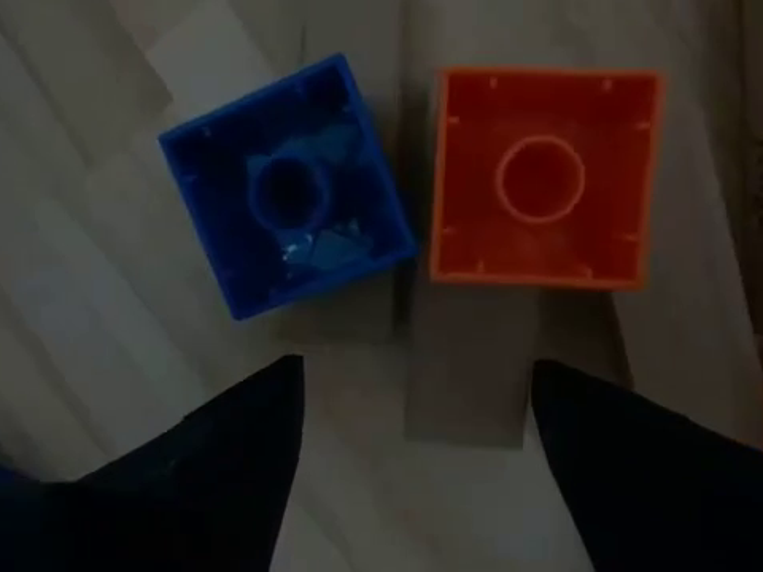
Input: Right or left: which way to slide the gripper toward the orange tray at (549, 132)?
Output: Right.
